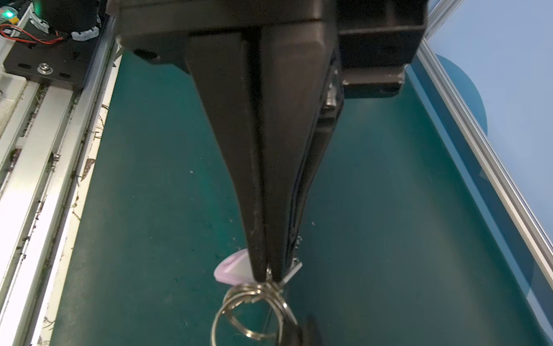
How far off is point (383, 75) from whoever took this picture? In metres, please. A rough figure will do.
0.12 m
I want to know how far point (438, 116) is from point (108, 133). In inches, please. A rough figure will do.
29 in
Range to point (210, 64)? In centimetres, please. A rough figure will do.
9 cm
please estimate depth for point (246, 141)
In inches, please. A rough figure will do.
4 in
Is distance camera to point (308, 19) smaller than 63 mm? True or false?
false
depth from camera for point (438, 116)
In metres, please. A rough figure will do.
0.71 m
